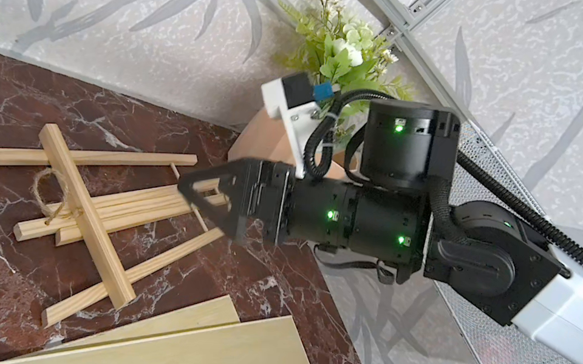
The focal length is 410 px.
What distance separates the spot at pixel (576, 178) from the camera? I'd say 72.1 centimetres.
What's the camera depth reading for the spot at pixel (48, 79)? Approximately 53.9 centimetres.
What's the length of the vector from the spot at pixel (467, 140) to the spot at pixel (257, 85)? 41.0 centimetres
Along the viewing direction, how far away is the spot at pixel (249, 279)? About 66.2 centimetres.
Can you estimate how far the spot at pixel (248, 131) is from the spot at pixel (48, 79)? About 34.6 centimetres.
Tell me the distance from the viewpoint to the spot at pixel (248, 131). It's roughly 75.6 centimetres from the lens.
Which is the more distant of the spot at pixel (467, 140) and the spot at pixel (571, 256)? The spot at pixel (467, 140), I'd say.
